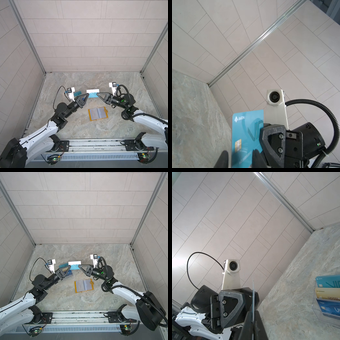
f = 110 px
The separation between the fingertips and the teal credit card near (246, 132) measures one inch.
